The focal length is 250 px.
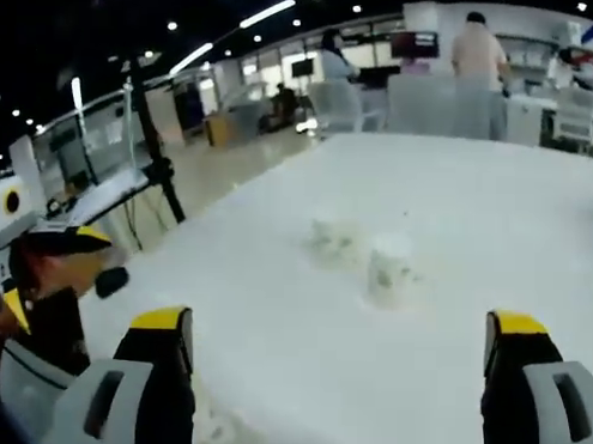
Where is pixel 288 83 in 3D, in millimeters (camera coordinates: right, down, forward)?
(-275, -3052, 5053)

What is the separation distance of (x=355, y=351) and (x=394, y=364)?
46 millimetres

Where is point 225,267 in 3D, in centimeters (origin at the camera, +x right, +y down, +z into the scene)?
(-12.6, 8.1, 43.6)

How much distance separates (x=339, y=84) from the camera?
1776 mm

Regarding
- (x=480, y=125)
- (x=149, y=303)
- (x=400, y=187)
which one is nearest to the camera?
(x=149, y=303)

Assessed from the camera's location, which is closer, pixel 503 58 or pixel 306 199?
pixel 306 199

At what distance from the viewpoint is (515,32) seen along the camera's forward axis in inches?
83.97

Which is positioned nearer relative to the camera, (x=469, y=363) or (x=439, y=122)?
(x=469, y=363)

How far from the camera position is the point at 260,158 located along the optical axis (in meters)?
3.982

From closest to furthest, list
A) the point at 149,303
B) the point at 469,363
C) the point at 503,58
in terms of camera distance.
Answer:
the point at 469,363 → the point at 149,303 → the point at 503,58

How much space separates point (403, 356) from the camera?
0.744 feet

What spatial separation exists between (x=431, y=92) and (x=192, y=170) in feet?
13.912

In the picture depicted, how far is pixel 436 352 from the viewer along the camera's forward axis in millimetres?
216

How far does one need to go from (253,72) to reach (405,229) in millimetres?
5861

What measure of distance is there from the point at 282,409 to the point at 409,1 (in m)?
5.930

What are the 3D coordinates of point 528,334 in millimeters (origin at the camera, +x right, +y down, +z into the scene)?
(83, 46, 58)

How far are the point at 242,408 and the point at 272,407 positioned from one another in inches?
1.32

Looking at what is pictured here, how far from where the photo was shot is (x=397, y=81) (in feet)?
2.917

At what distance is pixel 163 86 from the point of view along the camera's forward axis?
463.9 centimetres

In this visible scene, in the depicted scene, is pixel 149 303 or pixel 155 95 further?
pixel 155 95

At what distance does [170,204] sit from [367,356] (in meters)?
0.708

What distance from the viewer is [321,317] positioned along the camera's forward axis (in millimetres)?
303

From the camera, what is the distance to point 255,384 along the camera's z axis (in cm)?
23.8
